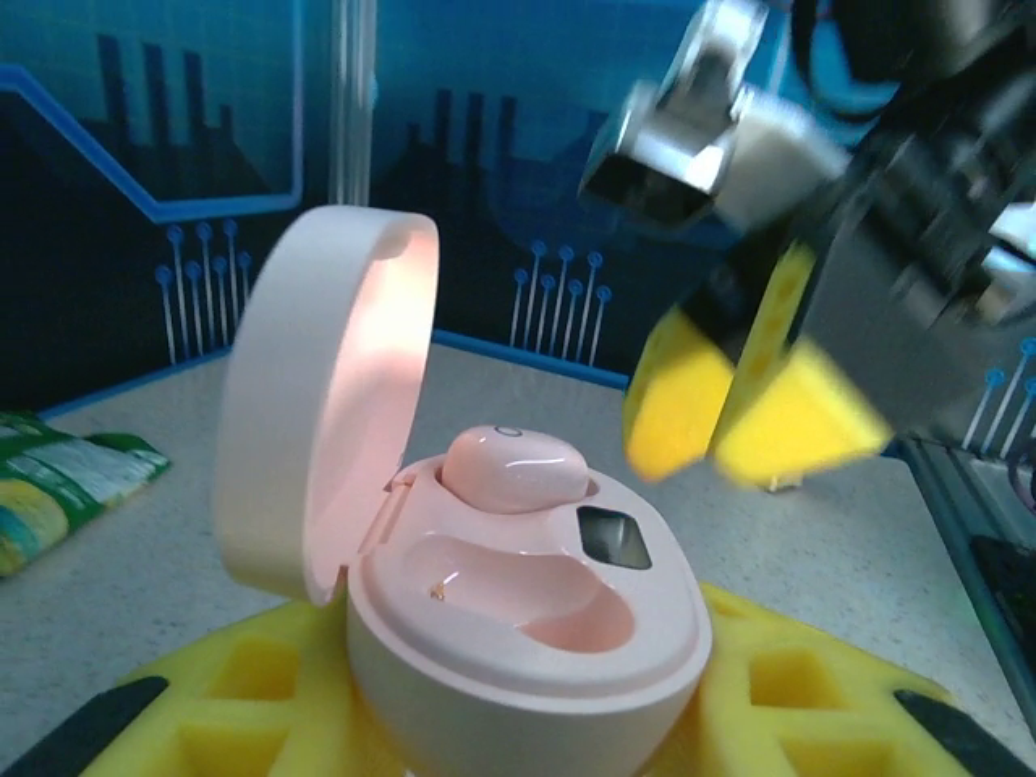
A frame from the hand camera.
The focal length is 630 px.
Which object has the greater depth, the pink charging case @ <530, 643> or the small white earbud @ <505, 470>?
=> small white earbud
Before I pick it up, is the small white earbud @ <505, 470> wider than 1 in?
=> no
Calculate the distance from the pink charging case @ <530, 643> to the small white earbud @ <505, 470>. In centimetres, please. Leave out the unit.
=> 2.7
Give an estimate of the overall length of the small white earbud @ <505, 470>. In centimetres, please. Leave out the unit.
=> 2.0
